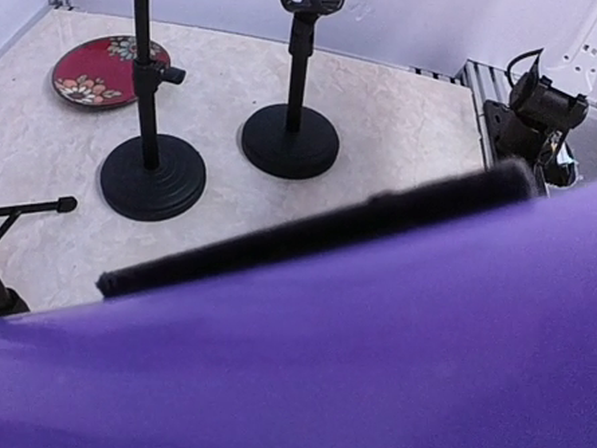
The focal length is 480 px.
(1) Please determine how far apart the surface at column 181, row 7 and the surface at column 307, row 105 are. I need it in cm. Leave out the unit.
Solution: 33.7
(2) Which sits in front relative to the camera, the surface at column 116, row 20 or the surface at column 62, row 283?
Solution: surface at column 62, row 283
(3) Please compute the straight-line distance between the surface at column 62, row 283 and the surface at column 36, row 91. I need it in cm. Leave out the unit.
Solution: 30.0
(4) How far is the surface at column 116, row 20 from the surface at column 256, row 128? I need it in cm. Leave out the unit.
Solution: 34.6
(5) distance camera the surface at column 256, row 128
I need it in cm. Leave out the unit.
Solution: 53.1
